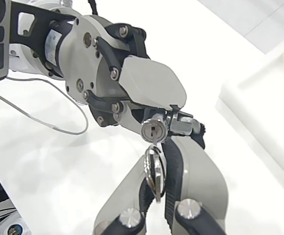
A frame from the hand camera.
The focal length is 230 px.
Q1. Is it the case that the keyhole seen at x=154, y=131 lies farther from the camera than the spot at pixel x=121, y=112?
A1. no

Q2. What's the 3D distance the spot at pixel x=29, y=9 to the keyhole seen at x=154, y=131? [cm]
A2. 16.2 cm

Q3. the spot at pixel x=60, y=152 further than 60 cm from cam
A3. no

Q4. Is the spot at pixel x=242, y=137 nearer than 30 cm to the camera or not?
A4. no

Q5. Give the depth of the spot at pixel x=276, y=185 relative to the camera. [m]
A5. 0.384 m

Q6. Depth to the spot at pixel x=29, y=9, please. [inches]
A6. 8.9 in

